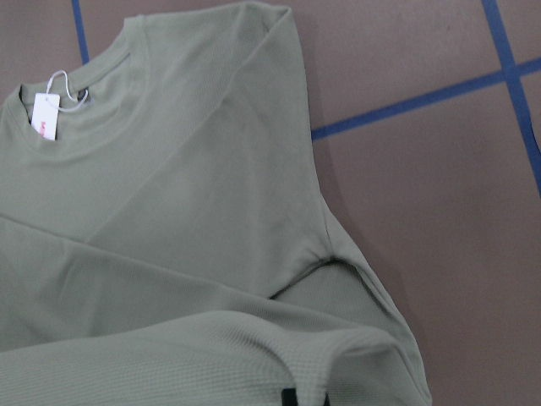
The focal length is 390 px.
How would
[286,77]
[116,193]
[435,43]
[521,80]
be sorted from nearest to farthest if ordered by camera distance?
[521,80], [435,43], [286,77], [116,193]

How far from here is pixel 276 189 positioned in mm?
364

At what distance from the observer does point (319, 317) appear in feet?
1.12

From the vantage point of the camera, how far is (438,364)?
31.7cm

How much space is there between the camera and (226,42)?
15.64 inches

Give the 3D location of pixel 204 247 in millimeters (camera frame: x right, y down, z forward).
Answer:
(-66, 45, 383)

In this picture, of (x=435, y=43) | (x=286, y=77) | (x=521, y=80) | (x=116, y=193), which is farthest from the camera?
(x=116, y=193)

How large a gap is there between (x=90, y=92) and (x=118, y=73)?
4.2 centimetres

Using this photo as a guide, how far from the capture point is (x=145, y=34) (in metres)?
0.43

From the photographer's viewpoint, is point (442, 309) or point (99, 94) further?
point (99, 94)

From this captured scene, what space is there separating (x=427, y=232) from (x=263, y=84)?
0.671 ft

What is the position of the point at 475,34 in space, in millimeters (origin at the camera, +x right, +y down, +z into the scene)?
(171, -141, 328)

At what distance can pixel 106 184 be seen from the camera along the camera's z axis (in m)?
0.43

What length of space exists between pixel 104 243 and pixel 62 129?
0.15 metres

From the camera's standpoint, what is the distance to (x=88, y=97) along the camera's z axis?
44.7 cm

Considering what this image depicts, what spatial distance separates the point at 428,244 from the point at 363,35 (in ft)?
0.64

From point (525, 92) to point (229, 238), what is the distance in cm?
28.0

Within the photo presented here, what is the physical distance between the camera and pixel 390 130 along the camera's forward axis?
34.3 centimetres

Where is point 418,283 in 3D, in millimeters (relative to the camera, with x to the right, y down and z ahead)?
(123, 68, 326)

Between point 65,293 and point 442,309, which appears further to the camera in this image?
point 65,293

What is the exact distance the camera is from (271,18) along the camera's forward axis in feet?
1.26

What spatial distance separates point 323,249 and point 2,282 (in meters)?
0.39

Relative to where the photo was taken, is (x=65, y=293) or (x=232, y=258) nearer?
(x=232, y=258)
